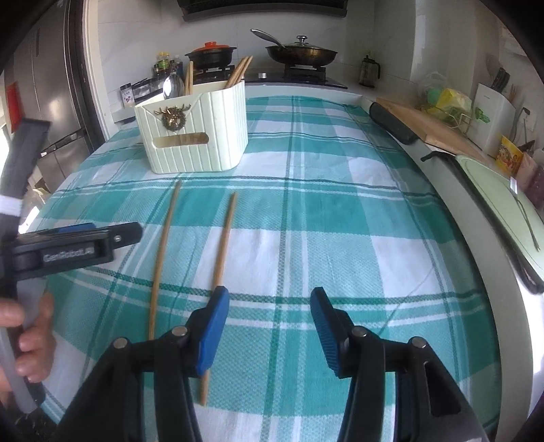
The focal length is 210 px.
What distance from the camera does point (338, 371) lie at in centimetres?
6.4

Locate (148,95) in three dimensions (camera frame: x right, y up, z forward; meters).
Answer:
(-0.576, 0.670, 0.706)

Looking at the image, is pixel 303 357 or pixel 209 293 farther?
pixel 209 293

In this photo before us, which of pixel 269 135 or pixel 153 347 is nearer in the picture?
pixel 153 347

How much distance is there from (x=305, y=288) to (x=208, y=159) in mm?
226

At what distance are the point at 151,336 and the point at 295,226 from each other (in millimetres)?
179

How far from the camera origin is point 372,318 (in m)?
0.153

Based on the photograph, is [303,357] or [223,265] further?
[223,265]

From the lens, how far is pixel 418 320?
0.144m

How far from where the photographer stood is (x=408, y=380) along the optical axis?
49 mm

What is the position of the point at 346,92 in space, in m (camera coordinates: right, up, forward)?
(0.265, 0.484, 0.554)

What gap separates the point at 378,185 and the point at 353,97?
0.506m

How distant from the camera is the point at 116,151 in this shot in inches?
16.31

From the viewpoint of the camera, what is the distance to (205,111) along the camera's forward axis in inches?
8.92

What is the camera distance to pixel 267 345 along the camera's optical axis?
14.4 centimetres

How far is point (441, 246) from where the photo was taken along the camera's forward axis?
19.7 cm

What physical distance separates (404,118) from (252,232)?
16.73 inches
